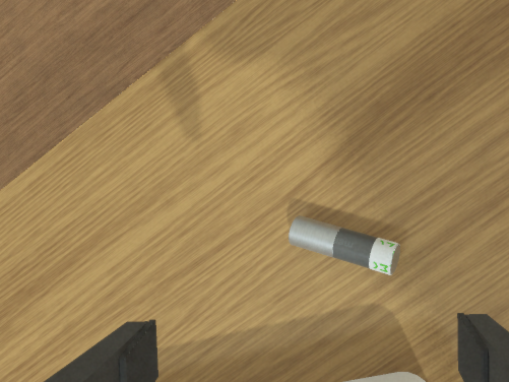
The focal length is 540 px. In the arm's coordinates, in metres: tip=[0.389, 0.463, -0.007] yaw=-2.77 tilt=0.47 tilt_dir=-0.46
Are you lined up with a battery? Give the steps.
Battery: pixel (344, 244)
Where the gripper would land: (380, 326)
Offset right in the picture ≈ -0.011 m
Offset up in the picture ≈ 0.035 m
Picture right, in the arm's axes = (cos(yaw), sin(yaw)) = (cos(-2.77), sin(-2.77)) = (-0.932, -0.363)
Picture up, in the arm's axes = (-sin(yaw), cos(yaw)) = (0.363, -0.932)
Move = offset right × picture right + offset up × picture up = -0.011 × (-0.932, -0.363) + 0.035 × (0.363, -0.932) = (0.023, -0.029) m
Goal = tip + move = (0.389, 0.463) + (0.023, -0.029) = (0.412, 0.434) m
Length of the move = √(0.023² + (-0.029)²) = 0.037 m
Lined up (within 0.02 m)? 0.037 ≥ 0.02, so no
